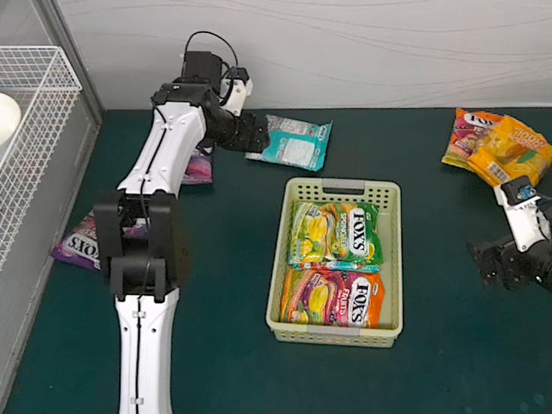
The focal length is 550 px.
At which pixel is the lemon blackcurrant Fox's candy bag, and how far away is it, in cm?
(345, 298), 92.5 cm
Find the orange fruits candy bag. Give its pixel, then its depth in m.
(469, 128), 1.196 m
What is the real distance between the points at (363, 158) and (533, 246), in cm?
50.3
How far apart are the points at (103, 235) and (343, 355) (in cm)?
45.8
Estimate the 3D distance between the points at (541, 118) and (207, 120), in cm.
71.3
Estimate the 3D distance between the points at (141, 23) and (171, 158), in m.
0.510
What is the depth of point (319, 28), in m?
1.119
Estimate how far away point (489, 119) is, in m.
1.210
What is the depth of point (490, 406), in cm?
84.0
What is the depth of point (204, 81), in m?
0.853
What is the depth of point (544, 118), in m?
1.153
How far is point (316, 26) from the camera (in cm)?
111.8
